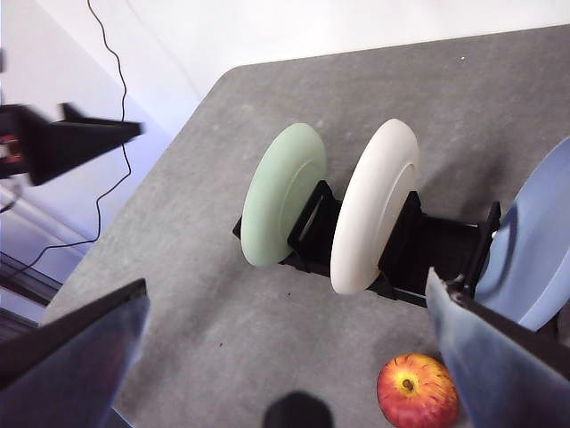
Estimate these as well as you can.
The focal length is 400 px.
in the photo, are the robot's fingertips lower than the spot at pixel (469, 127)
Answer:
yes
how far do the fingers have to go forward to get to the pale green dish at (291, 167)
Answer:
about 33.9 centimeters
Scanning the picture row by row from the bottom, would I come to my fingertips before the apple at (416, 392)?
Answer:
no
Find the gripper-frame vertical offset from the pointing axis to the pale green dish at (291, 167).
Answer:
4.7 centimeters down
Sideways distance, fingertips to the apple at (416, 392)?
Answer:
1.7 centimeters to the right
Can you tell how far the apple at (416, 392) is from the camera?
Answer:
about 5.5 centimeters
